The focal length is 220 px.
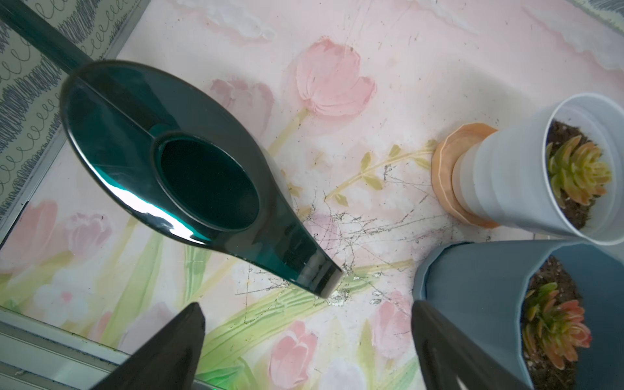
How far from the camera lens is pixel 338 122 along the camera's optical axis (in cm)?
29.5

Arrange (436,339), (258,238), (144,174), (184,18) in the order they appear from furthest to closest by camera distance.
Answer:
(184,18), (258,238), (144,174), (436,339)

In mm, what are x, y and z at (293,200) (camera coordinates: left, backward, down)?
(18, -275, 12)

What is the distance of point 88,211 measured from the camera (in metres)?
0.239

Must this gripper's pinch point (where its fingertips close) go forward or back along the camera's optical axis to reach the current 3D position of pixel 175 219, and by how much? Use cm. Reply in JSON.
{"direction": "forward", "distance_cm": 2.3}

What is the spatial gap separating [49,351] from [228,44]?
1.214 ft

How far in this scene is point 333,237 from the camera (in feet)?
0.907

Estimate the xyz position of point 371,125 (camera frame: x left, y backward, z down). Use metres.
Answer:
(-0.087, -0.301, -0.083)

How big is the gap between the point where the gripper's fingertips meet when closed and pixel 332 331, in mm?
202

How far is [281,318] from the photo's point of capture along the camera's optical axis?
0.256 m

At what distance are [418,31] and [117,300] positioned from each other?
508 mm

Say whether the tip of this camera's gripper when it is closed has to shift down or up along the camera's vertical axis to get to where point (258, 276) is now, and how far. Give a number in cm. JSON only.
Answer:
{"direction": "down", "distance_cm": 4.5}

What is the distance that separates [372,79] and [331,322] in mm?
306

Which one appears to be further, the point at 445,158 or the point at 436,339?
the point at 445,158

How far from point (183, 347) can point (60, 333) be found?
0.864 ft

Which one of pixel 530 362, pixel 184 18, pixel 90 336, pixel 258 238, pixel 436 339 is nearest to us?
pixel 436 339

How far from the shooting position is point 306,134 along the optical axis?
287 millimetres

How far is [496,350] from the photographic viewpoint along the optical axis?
0.585 feet

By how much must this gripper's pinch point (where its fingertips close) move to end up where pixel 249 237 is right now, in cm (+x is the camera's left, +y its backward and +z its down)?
(3.6, -3.9, -2.3)

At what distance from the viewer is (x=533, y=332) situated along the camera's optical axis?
0.617 ft

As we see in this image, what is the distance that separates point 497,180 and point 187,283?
1.135 ft

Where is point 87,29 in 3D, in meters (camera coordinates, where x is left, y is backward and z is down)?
(0.272, -0.269, -0.185)

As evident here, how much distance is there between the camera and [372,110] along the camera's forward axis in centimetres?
30.4

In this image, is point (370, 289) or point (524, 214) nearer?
point (524, 214)

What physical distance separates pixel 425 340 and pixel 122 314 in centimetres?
29.3

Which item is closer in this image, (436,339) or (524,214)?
(436,339)

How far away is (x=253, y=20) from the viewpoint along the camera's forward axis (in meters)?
0.293
